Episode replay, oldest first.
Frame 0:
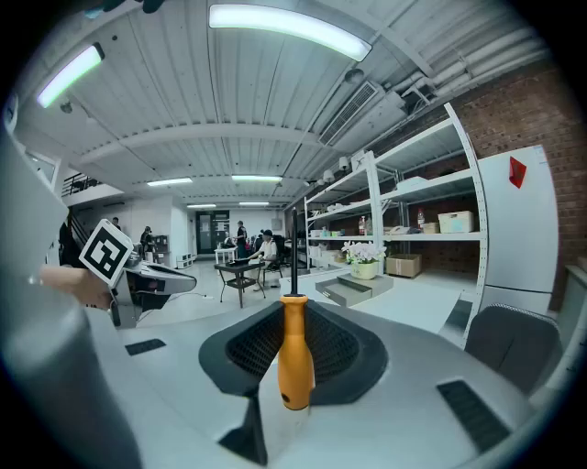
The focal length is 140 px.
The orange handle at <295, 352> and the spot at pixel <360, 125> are two hundred thirty-six centimetres apart.
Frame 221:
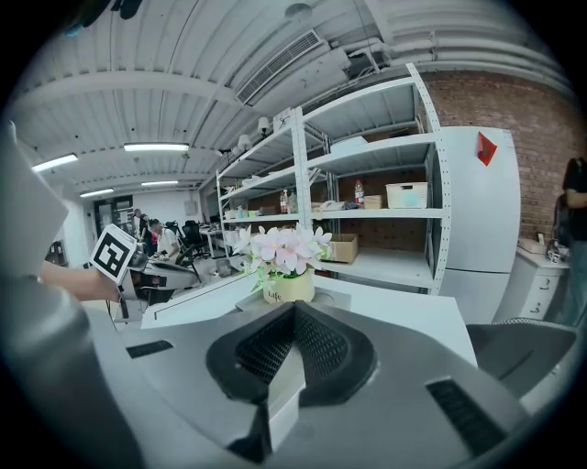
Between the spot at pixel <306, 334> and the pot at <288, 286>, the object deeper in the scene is the pot at <288, 286>.
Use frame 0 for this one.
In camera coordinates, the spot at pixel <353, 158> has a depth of one hundred sixty-nine centimetres.
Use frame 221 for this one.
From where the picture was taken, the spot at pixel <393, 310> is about thirty centimetres away.
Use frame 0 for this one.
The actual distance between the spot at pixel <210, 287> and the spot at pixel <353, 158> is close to three hundred sixty-five centimetres.
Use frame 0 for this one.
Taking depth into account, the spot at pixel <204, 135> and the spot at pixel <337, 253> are two hundred ninety-eight centimetres apart.
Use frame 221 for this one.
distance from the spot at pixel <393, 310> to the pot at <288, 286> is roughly twenty-nine centimetres
